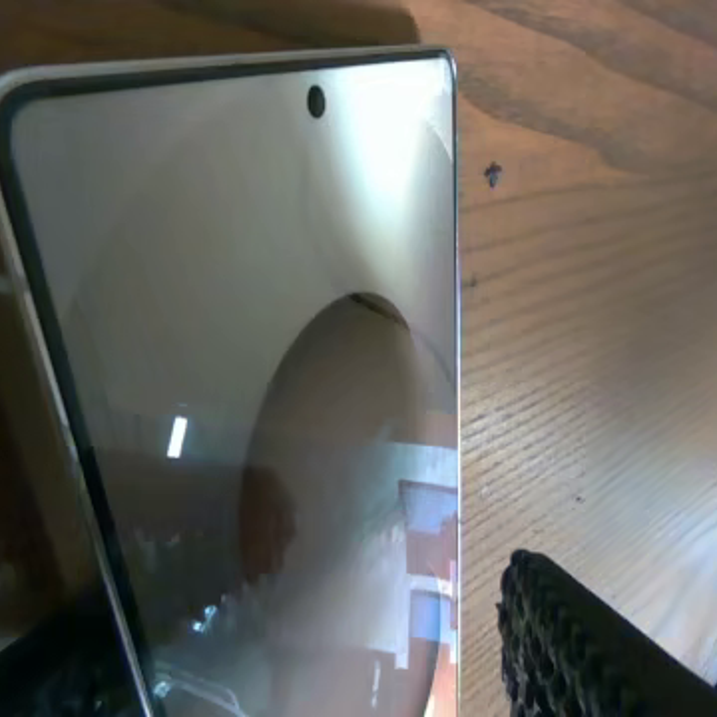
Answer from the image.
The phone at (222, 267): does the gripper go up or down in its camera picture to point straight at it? up
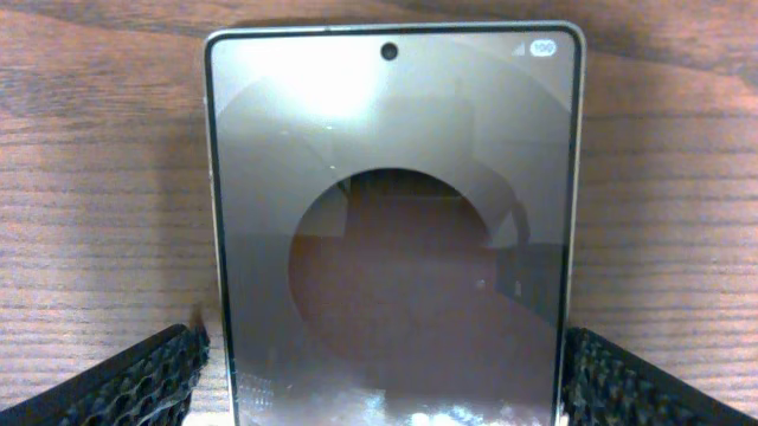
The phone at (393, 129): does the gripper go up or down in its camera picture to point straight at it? up
